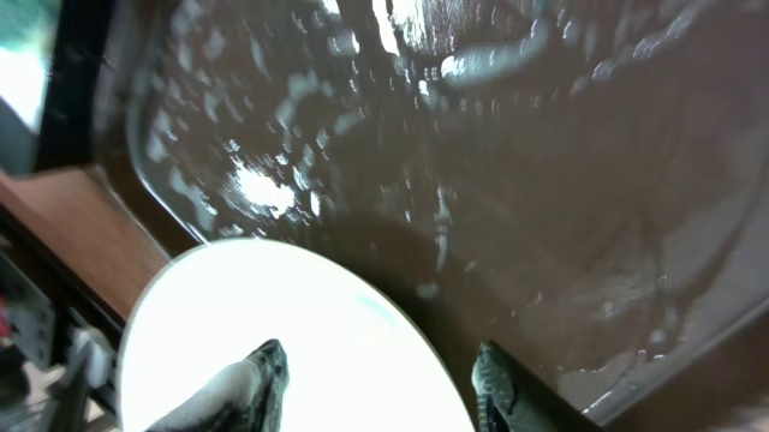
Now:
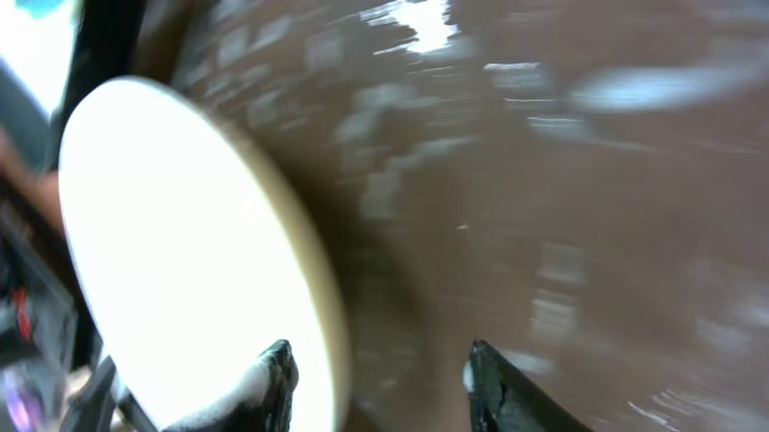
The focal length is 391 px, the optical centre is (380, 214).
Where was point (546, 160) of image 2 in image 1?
[414, 123]
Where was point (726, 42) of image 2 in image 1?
[515, 24]
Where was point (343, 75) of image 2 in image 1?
[263, 74]
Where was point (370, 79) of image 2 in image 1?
[284, 75]
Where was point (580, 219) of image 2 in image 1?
[443, 166]
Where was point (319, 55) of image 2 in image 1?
[244, 60]
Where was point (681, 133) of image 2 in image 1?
[499, 92]
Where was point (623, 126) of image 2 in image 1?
[461, 91]
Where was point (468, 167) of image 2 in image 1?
[361, 137]
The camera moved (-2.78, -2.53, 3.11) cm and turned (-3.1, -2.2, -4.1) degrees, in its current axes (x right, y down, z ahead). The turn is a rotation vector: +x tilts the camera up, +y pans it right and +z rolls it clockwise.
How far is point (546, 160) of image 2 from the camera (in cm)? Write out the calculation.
In image 1: (414, 123)
Lens distortion: small
Without the rotation = (414, 123) rotated by (3.1, 2.2, 4.1) degrees = (437, 103)
Disparity in x = 437 − 546 = -109 px
Pixels from centre = 437 − 380 = 57 px
Depth = (focal length × move right − pixels from centre × move ahead) ÷ disparity = (391 × (-2.78) − 57 × 3.11) ÷ (-109) = (-1086.98 − 177.27) ÷ (-109) = -1264.25 ÷ (-109) = 11.6 cm
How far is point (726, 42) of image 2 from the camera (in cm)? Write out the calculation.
In image 1: (515, 24)
Lens distortion: small
Without the rotation = (515, 24) rotated by (3.1, 2.2, 4.1) degrees = (551, 5)
Disparity in x = 551 − 726 = -175 px
Pixels from centre = 551 − 380 = 171 px
Depth = (focal length × move right − pixels from centre × move ahead) ÷ disparity = (391 × (-2.78) − 171 × 3.11) ÷ (-175) = (-1086.98 − 531.81) ÷ (-175) = -1618.79 ÷ (-175) = 9.3 cm
